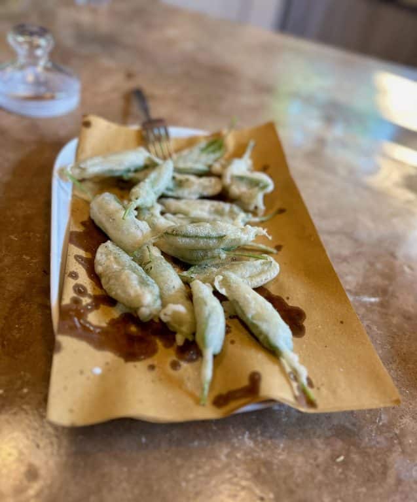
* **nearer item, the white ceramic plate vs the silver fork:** the white ceramic plate
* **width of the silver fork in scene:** 0.8 inches
